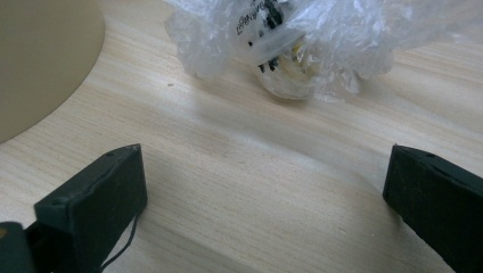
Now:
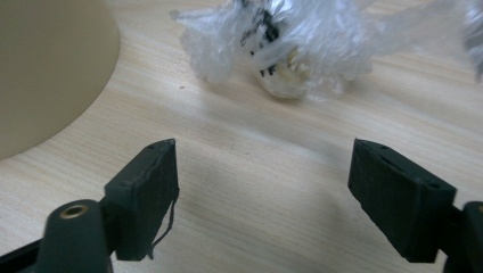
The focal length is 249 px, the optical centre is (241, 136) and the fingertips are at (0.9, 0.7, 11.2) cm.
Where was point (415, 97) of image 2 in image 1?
[437, 102]
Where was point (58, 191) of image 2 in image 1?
[14, 202]
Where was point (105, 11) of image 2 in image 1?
[90, 1]
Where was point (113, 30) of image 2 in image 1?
[97, 20]
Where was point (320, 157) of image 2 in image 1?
[328, 169]
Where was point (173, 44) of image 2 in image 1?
[164, 38]
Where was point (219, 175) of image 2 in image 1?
[207, 188]
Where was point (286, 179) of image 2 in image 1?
[287, 194]
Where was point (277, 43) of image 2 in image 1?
[281, 29]
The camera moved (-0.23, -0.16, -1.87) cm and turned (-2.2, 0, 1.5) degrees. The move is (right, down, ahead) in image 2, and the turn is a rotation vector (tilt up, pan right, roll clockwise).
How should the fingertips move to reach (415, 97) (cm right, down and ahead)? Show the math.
In image 1: (437, 102)
Lens distortion: small
Without the rotation = (437, 102) rotated by (2.2, 0, -1.5) degrees = (437, 87)
Parallax in x = 437 - 415 = 22 px
Pixels from centre = 437 - 241 = 196 px
Depth = (focal length × move right - pixels from centre × move ahead) / parallax = (249 × (-0.23) - 196 × (-1.87)) / 22 = (-57.27 - (-366.52)) / 22 = 309.25 / 22 = 14.1 cm
Right of the camera = (x - centre x) × depth / focal length = (415 - 241) × 14.1 / 249 = 9.9 cm
Down from the camera = (y - centre y) × depth / focal length = (97 - 136) × 14.1 / 249 = -2.2 cm
Offset = (right, down, depth) - fingertips = (9.9, -2.2, 14.1) - (0.9, 0.7, 11.2) = (9.0, -2.9, 2.9) cm
Between the fingers? no
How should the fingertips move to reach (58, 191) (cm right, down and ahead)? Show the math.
In image 1: (14, 202)
Lens distortion: small
Without the rotation = (14, 202) rotated by (2.2, 0, -1.5) degrees = (18, 198)
Parallax in x = 18 - 58 = -40 px
Pixels from centre = 18 - 241 = -223 px
Depth = (focal length × move right - pixels from centre × move ahead) / parallax = (249 × (-0.23) - (-223) × (-1.87)) / (-40) = (-57.27 - 417.01) / (-40) = -474.28 / (-40) = 11.9 cm
Right of the camera ≈ -8.9 cm
Down from the camera ≈ 2.7 cm
Offset = (right, down, depth) - fingertips = (-8.9, 2.7, 11.9) - (0.9, 0.7, 11.2) = (-9.8, 2.0, 0.7) cm
Between the fingers? no
